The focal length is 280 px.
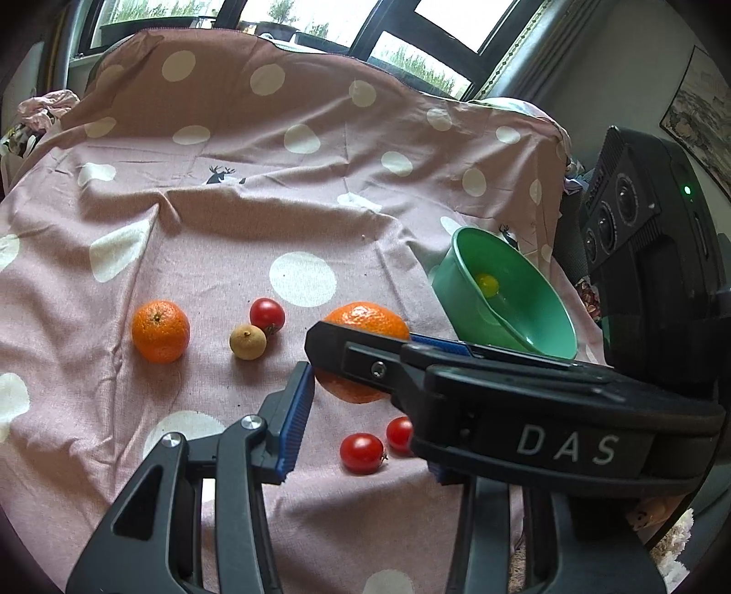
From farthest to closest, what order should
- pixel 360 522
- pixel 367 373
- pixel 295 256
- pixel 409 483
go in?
pixel 295 256
pixel 409 483
pixel 360 522
pixel 367 373

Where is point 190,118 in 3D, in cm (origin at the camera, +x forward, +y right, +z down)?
(34.8, -31.5, -32.3)

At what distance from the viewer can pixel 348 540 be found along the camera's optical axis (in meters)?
0.118

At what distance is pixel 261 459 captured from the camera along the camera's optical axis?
0.062 metres

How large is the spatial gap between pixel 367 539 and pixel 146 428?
0.155 meters

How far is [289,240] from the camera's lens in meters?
0.290

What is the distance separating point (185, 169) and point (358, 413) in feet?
1.204

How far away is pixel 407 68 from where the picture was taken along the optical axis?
1025mm

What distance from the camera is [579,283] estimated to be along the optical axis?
60.2 centimetres

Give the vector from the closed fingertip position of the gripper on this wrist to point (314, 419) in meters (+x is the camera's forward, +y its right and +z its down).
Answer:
(0.054, -0.037, 0.051)

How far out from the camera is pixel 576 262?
0.651 m

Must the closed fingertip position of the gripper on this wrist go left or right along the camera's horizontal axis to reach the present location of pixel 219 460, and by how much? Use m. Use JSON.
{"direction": "left", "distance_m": 0.037}

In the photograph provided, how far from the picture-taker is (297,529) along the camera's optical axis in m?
0.107

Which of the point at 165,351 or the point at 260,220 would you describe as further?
the point at 260,220

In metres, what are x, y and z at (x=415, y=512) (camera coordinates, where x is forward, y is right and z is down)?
(0.143, 0.032, 0.140)

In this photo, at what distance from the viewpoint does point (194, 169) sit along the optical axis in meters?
0.299

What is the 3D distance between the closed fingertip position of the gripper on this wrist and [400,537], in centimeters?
12.3

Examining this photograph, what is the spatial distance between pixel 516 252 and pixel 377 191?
247 mm

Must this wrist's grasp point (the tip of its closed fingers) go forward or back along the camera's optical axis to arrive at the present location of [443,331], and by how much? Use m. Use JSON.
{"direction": "forward", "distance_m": 0.127}

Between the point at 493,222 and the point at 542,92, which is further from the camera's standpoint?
the point at 542,92

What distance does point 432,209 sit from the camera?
0.503 metres

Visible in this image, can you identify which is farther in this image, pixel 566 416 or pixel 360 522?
pixel 360 522

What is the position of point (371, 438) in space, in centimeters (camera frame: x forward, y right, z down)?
(16.9, 0.3, 9.2)

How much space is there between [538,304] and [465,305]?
0.634 feet

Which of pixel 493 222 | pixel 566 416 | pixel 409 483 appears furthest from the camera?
pixel 493 222

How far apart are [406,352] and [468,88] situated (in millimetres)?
1648

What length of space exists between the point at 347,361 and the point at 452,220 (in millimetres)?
489
